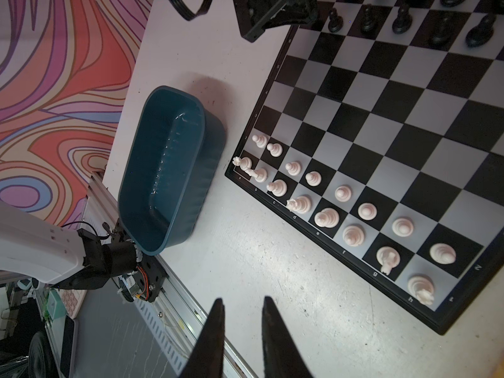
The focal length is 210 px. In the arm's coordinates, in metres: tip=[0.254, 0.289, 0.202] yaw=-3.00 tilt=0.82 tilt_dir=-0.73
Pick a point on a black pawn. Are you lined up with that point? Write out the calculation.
Black pawn: at (479, 34)
Where the gripper would land, going straight down: (326, 253)
Gap right in the image ~ 0.133 m
Gap up in the image ~ 0.176 m
Image right, in the arm's axes = (cos(yaw), sin(yaw)) = (cos(-3.00), sin(-3.00)) = (-0.990, -0.141)
Image up, in the arm's axes = (-sin(yaw), cos(yaw)) = (0.141, -0.990)
Move = gap right * image right + gap up * image up = 0.133 * (-0.990, -0.141) + 0.176 * (0.141, -0.990) = (-0.107, -0.193) m
Goal = tip + move = (0.254, 0.289) + (-0.107, -0.193) = (0.147, 0.096) m
Length of the move = sqrt((-0.107)**2 + (-0.193)**2) = 0.221 m
Lined up (within 0.02 m)? 0.221 >= 0.02, so no
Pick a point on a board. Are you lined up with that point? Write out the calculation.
Board: at (414, 122)
Where the gripper would land, going straight down: (326, 253)
Gap right in the image ~ 0.088 m
Gap up in the image ~ 0.120 m
Image right, in the arm's axes = (cos(yaw), sin(yaw)) = (cos(-3.00), sin(-3.00)) = (-0.990, -0.141)
Image up, in the arm's axes = (-sin(yaw), cos(yaw)) = (0.141, -0.990)
Move = gap right * image right + gap up * image up = 0.088 * (-0.990, -0.141) + 0.120 * (0.141, -0.990) = (-0.070, -0.131) m
Goal = tip + move = (0.254, 0.289) + (-0.070, -0.131) = (0.184, 0.158) m
Length of the move = sqrt((-0.070)**2 + (-0.131)**2) = 0.149 m
Lined up (within 0.02 m)? 0.149 >= 0.02, so no
